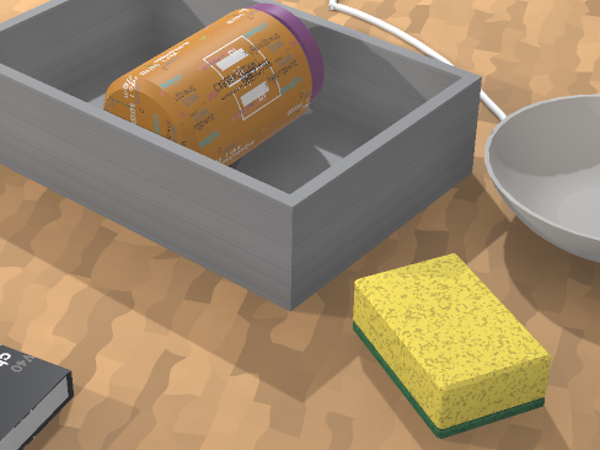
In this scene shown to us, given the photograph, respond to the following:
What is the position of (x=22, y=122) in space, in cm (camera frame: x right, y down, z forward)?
(-18.3, -6.8, 91.8)

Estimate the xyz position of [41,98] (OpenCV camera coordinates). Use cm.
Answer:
(-16.7, -8.1, 89.3)

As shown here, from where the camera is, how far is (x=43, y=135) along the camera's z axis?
910mm

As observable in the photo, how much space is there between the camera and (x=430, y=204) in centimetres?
92.5

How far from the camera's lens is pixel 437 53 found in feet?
3.579

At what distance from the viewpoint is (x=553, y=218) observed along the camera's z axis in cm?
90.7

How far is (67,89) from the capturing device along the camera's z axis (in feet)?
3.394

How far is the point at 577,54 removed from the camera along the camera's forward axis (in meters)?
1.104

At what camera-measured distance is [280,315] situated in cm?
82.6

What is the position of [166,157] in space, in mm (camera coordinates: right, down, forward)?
(-80, -40, 838)

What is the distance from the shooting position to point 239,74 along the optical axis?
0.893m

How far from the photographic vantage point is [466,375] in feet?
2.390

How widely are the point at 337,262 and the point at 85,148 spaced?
7.03 inches
